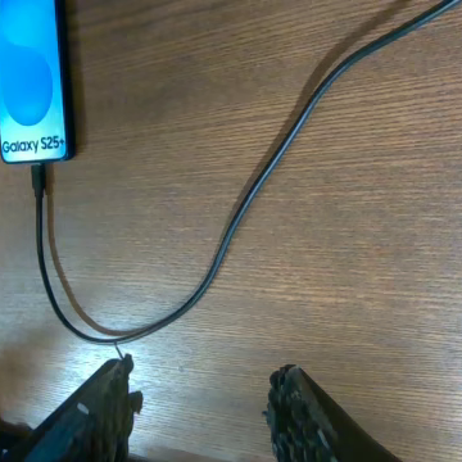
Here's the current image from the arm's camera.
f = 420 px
* **gripper tip distance to the phone:** 31 centimeters.
